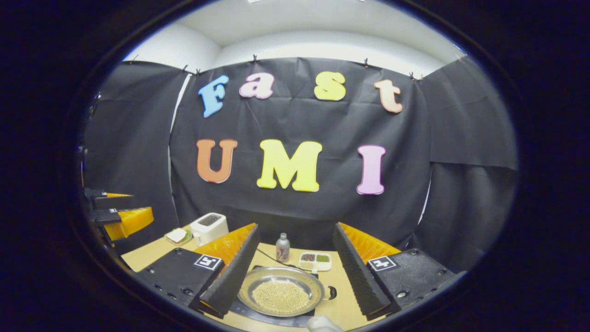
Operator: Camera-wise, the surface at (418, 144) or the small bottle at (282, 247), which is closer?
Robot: the small bottle at (282, 247)
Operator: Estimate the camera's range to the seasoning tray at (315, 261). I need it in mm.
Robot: 589 millimeters
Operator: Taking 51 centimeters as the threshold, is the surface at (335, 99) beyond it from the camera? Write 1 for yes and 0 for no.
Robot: 1
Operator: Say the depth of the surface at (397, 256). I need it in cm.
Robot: 6.2 centimeters
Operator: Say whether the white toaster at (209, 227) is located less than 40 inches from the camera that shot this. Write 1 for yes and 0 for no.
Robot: 1
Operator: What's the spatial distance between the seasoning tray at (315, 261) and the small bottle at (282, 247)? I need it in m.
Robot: 0.191 meters
